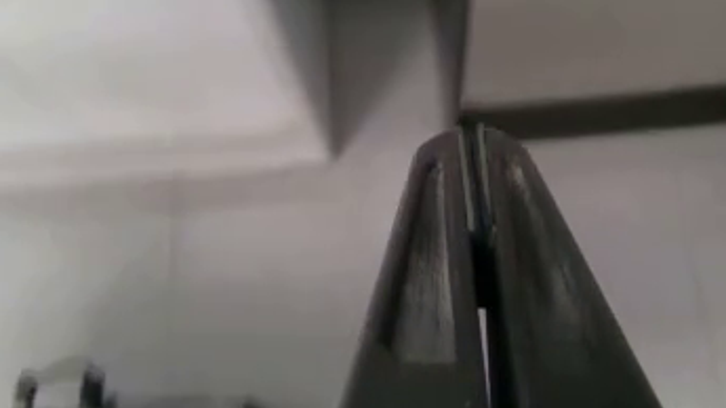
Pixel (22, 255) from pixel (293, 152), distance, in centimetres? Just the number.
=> 38.4
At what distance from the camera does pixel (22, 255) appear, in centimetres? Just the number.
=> 96.8
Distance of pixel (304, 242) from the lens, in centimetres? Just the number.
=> 94.1
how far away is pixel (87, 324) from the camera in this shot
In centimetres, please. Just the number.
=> 95.5
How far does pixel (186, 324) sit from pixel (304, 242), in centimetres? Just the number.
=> 18.7
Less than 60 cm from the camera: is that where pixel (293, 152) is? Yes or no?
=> no
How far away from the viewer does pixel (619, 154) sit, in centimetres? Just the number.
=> 93.3
